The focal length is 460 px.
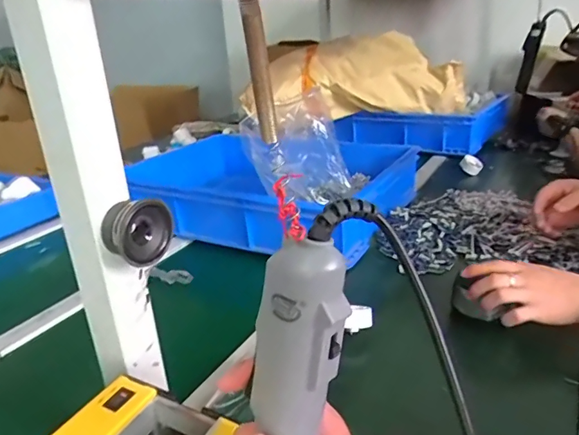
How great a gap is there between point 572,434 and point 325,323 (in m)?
0.480

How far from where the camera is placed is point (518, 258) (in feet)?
2.548

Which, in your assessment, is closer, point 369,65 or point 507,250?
point 507,250

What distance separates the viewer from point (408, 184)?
3.397ft

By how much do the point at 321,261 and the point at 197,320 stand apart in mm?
908

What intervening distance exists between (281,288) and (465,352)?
0.474m

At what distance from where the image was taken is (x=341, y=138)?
4.571 ft

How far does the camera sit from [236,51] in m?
2.544

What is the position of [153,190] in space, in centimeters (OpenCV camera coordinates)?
(-28.1, -5.5, 94.2)

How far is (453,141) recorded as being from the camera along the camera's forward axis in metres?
1.315

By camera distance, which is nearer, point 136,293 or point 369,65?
point 136,293

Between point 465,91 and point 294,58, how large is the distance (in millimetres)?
527

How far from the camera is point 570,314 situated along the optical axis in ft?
1.831

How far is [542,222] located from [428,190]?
0.681 m

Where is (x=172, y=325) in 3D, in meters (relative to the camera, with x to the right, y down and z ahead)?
(-0.272, 0.251, 1.063)

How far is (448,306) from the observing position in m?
0.656

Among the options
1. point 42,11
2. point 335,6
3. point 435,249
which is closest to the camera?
point 42,11

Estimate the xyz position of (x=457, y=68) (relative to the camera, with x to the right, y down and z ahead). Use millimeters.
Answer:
(466, -414, 1269)

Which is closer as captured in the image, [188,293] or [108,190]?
[108,190]

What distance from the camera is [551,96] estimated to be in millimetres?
1526

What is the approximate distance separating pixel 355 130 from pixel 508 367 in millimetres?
961

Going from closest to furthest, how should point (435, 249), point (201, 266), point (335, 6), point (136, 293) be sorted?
1. point (136, 293)
2. point (435, 249)
3. point (201, 266)
4. point (335, 6)

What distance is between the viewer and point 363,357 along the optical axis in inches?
23.74
